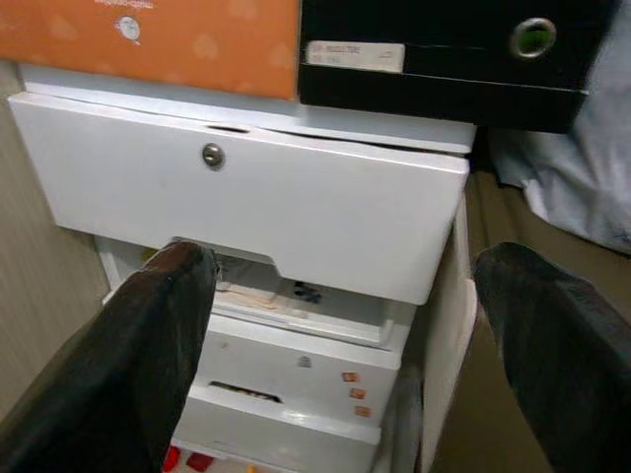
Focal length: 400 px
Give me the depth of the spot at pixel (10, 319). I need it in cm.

42.5

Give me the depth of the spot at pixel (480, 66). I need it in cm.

27.8

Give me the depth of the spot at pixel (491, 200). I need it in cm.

34.9

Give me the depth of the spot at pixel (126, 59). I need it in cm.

33.3

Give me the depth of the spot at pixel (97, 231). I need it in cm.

43.9

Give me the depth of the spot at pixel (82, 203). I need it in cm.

42.1

